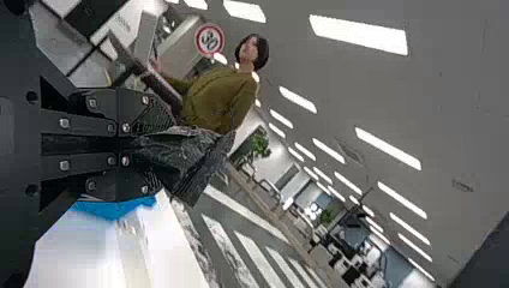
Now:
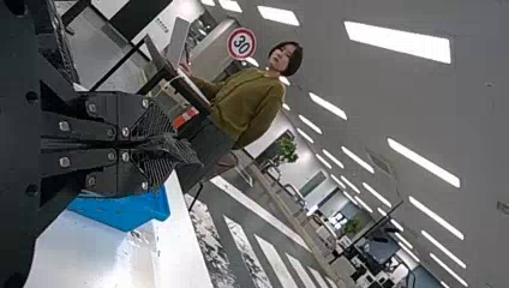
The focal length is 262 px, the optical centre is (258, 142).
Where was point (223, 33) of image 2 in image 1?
[190, 29]
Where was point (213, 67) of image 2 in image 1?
[181, 65]
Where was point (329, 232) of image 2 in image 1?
[306, 223]
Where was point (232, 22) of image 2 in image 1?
[197, 18]
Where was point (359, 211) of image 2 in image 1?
[332, 201]
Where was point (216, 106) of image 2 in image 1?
[189, 102]
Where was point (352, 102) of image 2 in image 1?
[321, 95]
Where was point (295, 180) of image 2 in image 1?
[270, 175]
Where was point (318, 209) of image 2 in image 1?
[294, 201]
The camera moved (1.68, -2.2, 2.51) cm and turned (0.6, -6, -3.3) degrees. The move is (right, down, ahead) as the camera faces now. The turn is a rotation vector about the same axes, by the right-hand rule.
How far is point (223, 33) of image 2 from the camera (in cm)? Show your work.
Same point in image 1: (190, 29)
Lens distortion: small
Corrected for the turn = (190, 29) rotated by (-0.6, 6, 3.3) degrees = (225, 32)
Disparity in x = 225 - 223 = 2 px, too small to triangulate
Depth: about 612.4 cm
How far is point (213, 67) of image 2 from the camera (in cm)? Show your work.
Same point in image 1: (181, 65)
Lens distortion: small
Corrected for the turn = (181, 65) rotated by (-0.6, 6, 3.3) degrees = (215, 66)
Disparity in x = 215 - 213 = 2 px, too small to triangulate
Depth: about 630.6 cm
